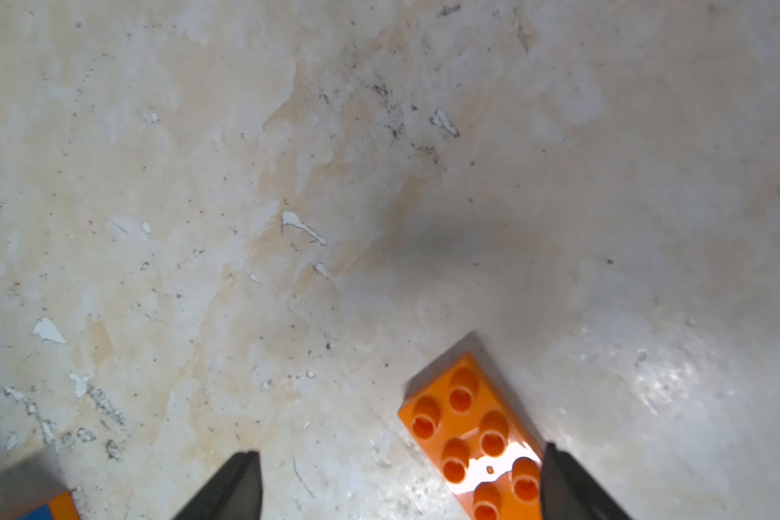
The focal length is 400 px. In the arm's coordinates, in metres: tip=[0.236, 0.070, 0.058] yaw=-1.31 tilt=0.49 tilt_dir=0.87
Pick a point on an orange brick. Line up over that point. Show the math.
Orange brick: pixel (460, 420)
Spot straight below the gripper: (427, 395)
Offset right in the image: about 0.012 m
Offset up in the image: about -0.006 m
Image right, in the arm's axes = (cos(yaw), sin(yaw)) = (cos(-1.31), sin(-1.31)) = (0.258, -0.966)
Image up, in the arm's axes = (-sin(yaw), cos(yaw)) = (0.966, 0.258)
Move = offset right * image right + offset up * image up = 0.012 * (0.258, -0.966) + (-0.006) * (0.966, 0.258) = (-0.003, -0.013) m
Target = tip + move = (0.236, 0.070) + (-0.003, -0.013) = (0.233, 0.057) m
Distance to move = sqrt((-0.003)^2 + (-0.013)^2) = 0.013 m
Lined up already (within 0.02 m)? 0.013 < 0.02, so yes
